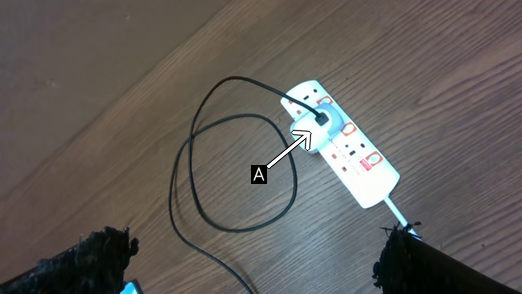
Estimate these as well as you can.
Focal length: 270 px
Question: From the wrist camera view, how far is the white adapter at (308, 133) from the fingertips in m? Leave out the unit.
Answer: 0.281

